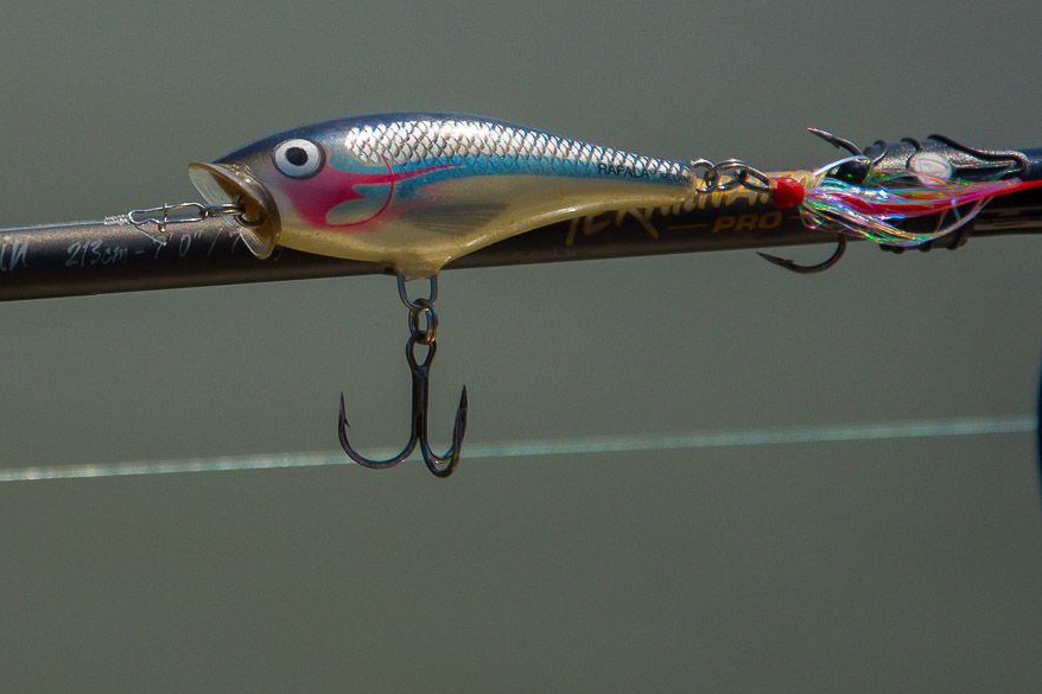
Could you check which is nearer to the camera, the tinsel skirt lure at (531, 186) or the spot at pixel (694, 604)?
the tinsel skirt lure at (531, 186)
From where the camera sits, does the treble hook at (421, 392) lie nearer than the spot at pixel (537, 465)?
yes
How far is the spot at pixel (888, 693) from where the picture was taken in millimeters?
roughly 433 mm
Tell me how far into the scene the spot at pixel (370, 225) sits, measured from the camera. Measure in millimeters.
roughly 270 mm
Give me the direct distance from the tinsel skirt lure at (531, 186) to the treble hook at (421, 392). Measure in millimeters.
roughly 36 mm
